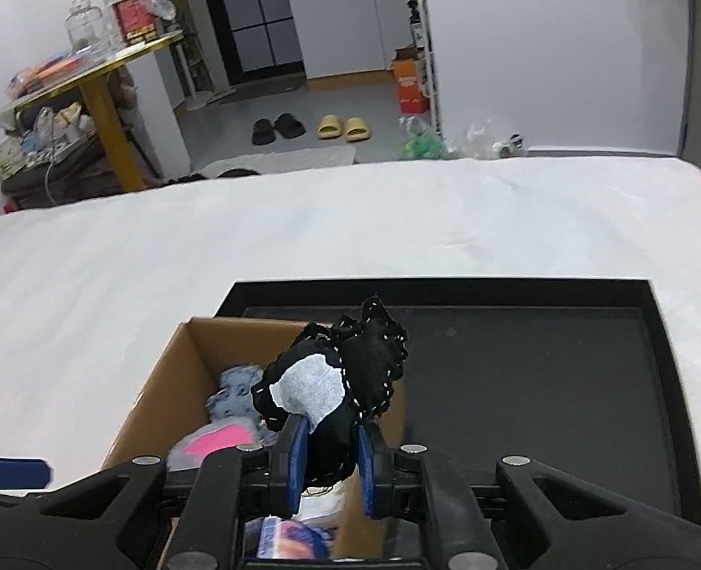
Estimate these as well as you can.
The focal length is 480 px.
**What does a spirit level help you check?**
Whether a surface is level

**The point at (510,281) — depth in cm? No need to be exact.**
It's about 41 centimetres away.

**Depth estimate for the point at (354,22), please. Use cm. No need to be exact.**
Close to 236 centimetres.

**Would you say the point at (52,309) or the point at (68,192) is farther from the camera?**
It would be the point at (68,192).

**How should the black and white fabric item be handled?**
Grip it gently but firmly so the soft fabric doesn't slip or tear.

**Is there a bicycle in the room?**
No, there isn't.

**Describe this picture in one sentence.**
A robot gripper holds a black and white fabric item above an open cardboard box of soft things, next to a black tray on a white surface, with a room behind.

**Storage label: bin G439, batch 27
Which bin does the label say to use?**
The label says to use bin G439.

